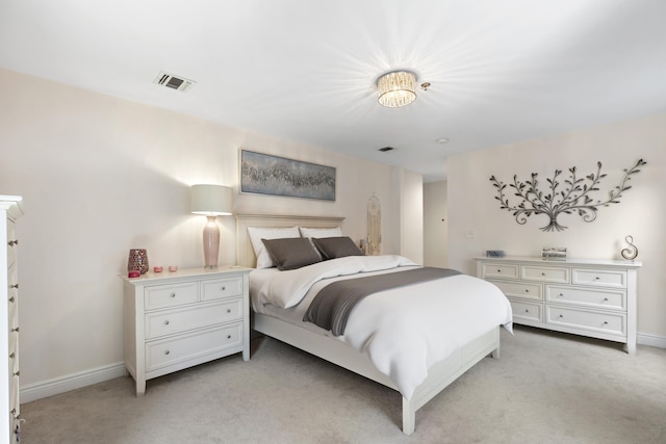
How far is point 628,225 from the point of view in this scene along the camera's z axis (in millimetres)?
3219

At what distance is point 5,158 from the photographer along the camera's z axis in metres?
2.10

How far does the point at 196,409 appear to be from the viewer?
198 centimetres

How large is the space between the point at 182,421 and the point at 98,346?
1090 millimetres

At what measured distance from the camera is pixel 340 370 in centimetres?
248

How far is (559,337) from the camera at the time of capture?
10.6 feet

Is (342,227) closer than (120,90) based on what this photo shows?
No

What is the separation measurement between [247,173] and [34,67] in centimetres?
175

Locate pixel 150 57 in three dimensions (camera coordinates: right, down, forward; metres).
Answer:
(-1.17, -1.05, 2.01)

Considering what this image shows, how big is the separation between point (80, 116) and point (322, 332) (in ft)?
7.96

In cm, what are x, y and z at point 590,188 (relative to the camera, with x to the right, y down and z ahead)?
(282, -36, 344)

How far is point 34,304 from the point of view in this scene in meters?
2.17

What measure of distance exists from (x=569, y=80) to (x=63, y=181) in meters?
3.81

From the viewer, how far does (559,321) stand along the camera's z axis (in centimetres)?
321

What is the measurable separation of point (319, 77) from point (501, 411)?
2.50 meters

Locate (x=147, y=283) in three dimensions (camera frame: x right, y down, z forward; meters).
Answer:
(-1.29, 0.43, 2.19)

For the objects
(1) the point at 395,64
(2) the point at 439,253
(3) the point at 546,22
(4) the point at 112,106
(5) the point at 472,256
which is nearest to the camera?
(3) the point at 546,22

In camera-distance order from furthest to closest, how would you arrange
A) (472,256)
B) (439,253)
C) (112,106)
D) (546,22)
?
(439,253) → (472,256) → (112,106) → (546,22)

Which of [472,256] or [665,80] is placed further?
[472,256]

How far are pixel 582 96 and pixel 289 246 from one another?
2.89 metres

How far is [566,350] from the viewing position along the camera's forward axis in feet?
9.44

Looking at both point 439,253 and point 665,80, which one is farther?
point 439,253

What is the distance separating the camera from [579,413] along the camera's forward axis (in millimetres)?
1888
